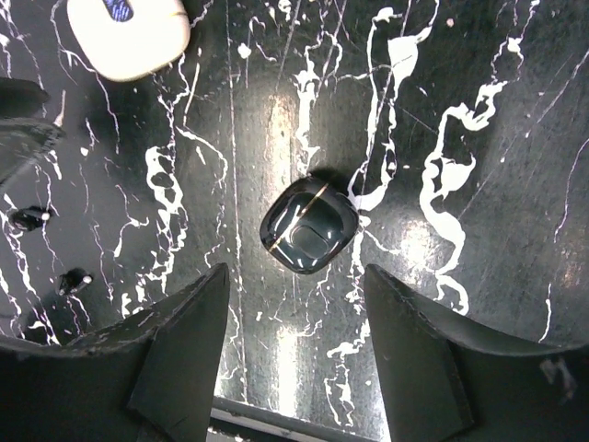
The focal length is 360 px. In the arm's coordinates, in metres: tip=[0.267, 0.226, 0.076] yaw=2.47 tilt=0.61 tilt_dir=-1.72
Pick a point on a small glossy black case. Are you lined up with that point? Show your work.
Small glossy black case: at (308, 224)
Going straight down, the gripper lands at: (321, 236)
Gap right in the picture ~ -0.006 m
Gap up in the picture ~ 0.006 m
Picture right, in the arm's axes = (cos(yaw), sin(yaw)) = (cos(2.47), sin(2.47)) = (-0.783, 0.622)
Picture up, in the arm's axes = (-sin(yaw), cos(yaw)) = (-0.622, -0.783)
Move = gap right * picture right + gap up * picture up = -0.006 * (-0.783, 0.622) + 0.006 * (-0.622, -0.783) = (0.001, -0.008) m
New position = tip + move = (0.267, 0.226) + (0.001, -0.008) = (0.268, 0.218) m
Length of the move = sqrt(0.001**2 + (-0.008)**2) = 0.008 m
Lined up (within 0.02 m)? 0.008 < 0.02, so yes
